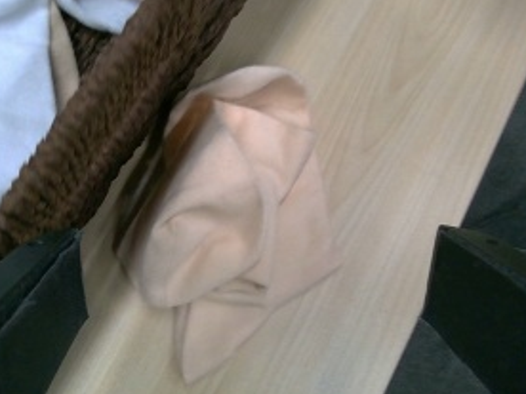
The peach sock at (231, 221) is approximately 11.6 centimeters in width.
